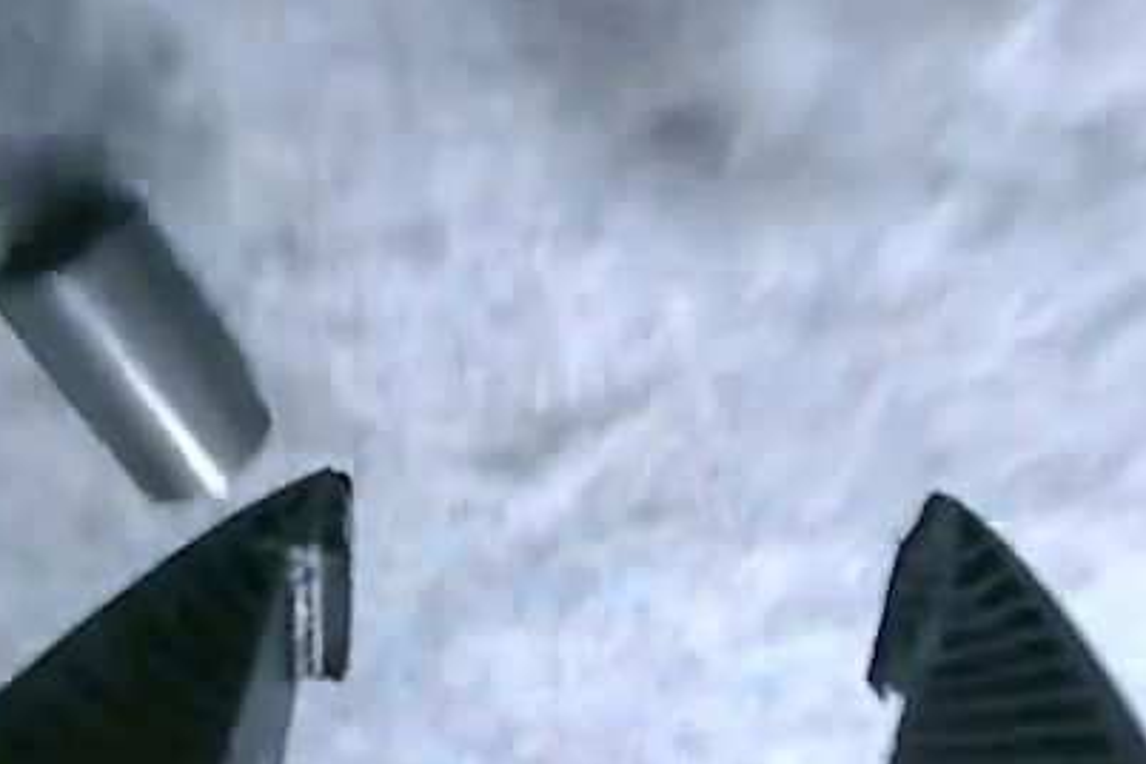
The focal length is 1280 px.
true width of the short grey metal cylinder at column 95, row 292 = 0.019 meters
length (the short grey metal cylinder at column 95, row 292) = 0.038 meters
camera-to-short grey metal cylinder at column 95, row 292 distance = 0.141 meters
